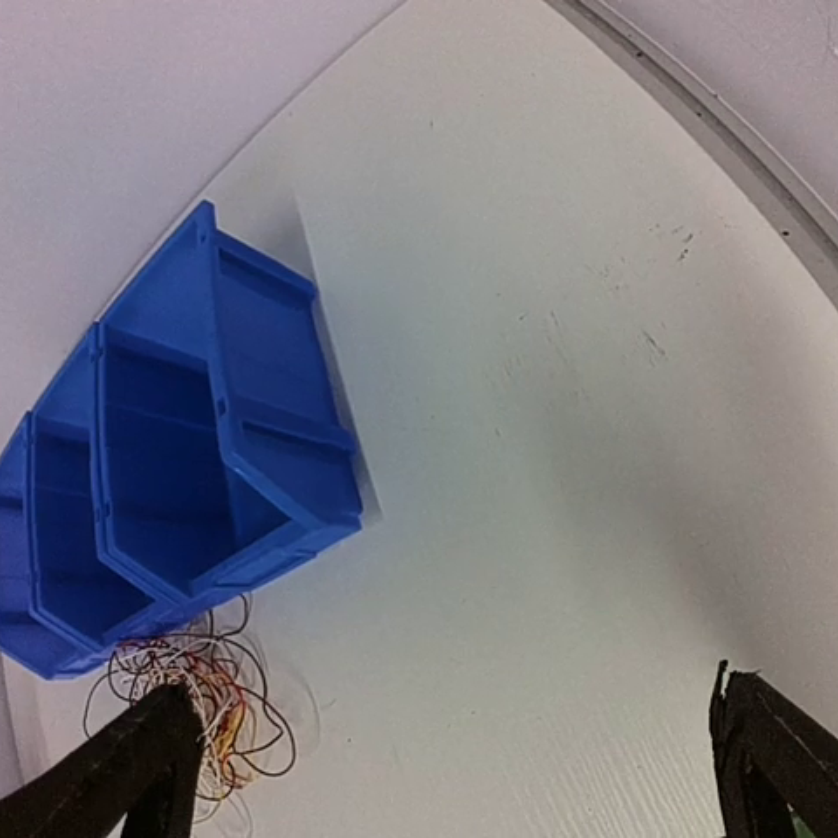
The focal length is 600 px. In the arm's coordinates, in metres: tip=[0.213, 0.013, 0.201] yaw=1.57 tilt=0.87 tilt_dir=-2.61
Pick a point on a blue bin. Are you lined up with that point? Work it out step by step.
Blue bin: at (234, 357)
Going straight down, the gripper lands at: (678, 618)
Error right in the image ≈ -0.217 m
Error up in the image ≈ 0.150 m
Image right, in the arm's axes = (cos(yaw), sin(yaw)) = (cos(1.57), sin(1.57)) = (0.001, 1.000)
Image up, in the arm's axes = (-sin(yaw), cos(yaw)) = (-1.000, 0.001)
Move = error right · image right + error up · image up = -0.217 · (0.001, 1.000) + 0.150 · (-1.000, 0.001) = (-0.150, -0.217) m
Target = tip + move = (0.213, 0.013) + (-0.150, -0.217) = (0.063, -0.204) m
Length of the move = √((-0.150)² + (-0.217)²) = 0.264 m
Lined up (within 0.02 m)? 0.264 ≥ 0.02, so no
